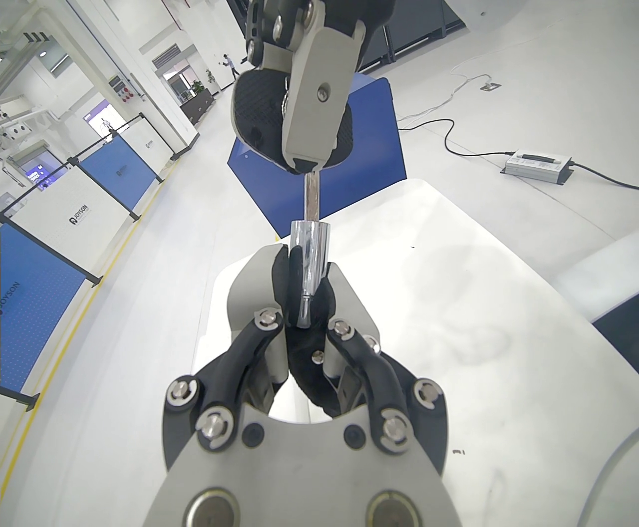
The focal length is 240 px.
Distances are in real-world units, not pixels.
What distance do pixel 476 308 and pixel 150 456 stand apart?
1.49 m

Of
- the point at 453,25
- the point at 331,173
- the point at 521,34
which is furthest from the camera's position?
the point at 453,25

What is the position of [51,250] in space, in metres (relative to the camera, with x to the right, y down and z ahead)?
(-2.994, -0.215, 2.619)

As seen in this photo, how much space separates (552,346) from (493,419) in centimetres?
11.5

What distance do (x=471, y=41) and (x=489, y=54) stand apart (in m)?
0.75

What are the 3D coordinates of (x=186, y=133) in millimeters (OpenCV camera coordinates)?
(-2843, -3219, 5585)

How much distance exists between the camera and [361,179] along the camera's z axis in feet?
2.07

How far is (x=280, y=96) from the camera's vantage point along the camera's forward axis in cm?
10.3

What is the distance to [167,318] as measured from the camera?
1739 mm

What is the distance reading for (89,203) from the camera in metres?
3.27

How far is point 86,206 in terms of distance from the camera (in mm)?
3213

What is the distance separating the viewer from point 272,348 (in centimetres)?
8.2

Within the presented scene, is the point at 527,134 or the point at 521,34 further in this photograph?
the point at 521,34

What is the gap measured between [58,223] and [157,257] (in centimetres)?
159.8

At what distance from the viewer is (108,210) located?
3.53 m

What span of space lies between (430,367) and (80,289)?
381.3 centimetres

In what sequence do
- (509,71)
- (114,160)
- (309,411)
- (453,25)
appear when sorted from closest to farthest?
(309,411) → (509,71) → (453,25) → (114,160)

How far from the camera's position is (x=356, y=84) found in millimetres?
550

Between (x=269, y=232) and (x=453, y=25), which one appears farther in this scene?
(x=453, y=25)

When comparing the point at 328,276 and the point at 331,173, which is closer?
the point at 328,276

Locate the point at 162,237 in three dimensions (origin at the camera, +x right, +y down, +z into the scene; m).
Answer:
(-1.723, -0.370, 2.849)

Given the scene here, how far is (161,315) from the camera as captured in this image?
70.85 inches

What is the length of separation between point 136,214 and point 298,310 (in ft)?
15.85
